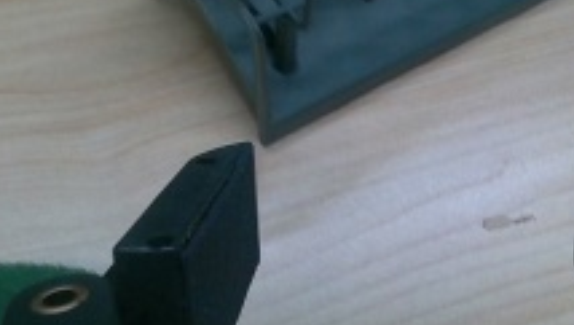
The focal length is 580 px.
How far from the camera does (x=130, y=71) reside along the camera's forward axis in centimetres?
23.8

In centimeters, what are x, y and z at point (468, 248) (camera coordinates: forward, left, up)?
(20.4, -6.5, -3.1)

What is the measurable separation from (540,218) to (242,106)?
0.123 meters

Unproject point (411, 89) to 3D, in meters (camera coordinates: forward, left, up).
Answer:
(0.239, -0.053, 0.030)

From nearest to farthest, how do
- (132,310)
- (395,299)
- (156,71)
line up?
(132,310)
(395,299)
(156,71)

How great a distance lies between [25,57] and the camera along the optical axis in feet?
0.786

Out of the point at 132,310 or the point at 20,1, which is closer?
the point at 132,310

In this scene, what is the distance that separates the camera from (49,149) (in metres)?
0.219

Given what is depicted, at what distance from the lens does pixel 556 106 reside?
0.238 m

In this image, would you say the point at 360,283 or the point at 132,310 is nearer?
the point at 132,310

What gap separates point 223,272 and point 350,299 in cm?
11.6

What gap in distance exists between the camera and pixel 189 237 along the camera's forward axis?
0.246 feet

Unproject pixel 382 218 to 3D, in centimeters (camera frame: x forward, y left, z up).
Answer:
(20.9, -3.5, -2.0)

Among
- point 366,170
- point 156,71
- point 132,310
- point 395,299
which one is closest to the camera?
point 132,310

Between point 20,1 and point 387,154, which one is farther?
point 20,1

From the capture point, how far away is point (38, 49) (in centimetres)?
24.2

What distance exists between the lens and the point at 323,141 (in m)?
0.225

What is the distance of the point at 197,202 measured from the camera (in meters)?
0.083

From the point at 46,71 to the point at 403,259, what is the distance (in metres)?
0.153

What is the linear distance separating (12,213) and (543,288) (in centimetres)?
18.3

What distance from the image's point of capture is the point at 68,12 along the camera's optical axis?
0.252 metres

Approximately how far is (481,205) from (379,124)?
0.167ft

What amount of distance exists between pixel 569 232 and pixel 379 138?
8.1 cm
